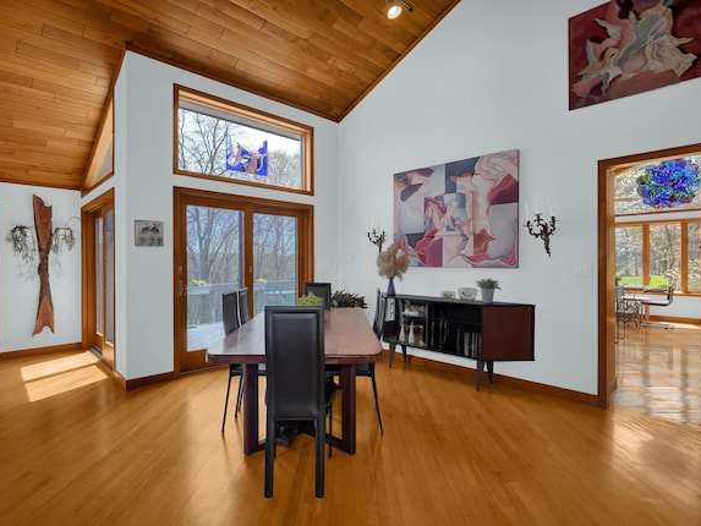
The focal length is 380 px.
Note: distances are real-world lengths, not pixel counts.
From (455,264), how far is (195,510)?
11.0ft

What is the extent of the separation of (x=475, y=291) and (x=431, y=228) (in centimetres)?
95

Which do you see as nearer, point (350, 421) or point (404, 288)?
point (350, 421)

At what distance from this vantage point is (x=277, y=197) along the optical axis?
502 cm

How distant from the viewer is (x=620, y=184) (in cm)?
833

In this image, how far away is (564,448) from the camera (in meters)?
2.61

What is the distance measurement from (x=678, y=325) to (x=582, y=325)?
5597mm

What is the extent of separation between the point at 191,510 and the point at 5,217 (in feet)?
16.0

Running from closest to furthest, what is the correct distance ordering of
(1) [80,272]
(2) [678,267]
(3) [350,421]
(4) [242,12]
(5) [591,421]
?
1. (3) [350,421]
2. (5) [591,421]
3. (4) [242,12]
4. (1) [80,272]
5. (2) [678,267]

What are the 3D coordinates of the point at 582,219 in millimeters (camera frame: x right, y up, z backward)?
(2098, 392, -3472)

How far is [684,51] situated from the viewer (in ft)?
9.69

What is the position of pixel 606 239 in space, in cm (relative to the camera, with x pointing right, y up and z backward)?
(222, 21, -334)

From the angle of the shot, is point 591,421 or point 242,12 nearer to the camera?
point 591,421

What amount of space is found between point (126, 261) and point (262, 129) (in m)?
2.43

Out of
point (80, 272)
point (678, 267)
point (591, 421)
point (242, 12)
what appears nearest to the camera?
point (591, 421)

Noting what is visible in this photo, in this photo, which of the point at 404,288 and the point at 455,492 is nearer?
the point at 455,492

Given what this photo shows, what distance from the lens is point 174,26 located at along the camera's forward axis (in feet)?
11.8

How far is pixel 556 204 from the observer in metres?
3.63

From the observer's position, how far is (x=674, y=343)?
5.82 m

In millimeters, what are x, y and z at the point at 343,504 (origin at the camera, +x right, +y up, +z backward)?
(-39, -1257, -1985)

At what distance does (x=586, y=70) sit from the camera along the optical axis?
3.42 m

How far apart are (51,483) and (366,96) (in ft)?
17.2

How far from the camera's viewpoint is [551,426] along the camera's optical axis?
2975mm
